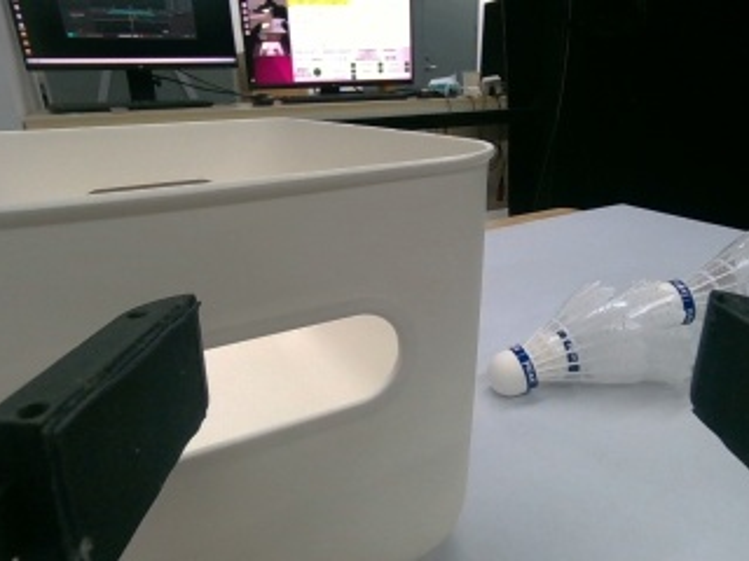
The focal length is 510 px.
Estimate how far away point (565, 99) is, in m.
1.508
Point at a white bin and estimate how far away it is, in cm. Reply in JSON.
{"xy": [305, 220], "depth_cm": 11.7}
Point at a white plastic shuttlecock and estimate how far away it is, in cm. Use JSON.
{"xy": [619, 337], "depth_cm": 27.6}
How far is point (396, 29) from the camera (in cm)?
185.2
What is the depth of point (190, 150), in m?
0.329
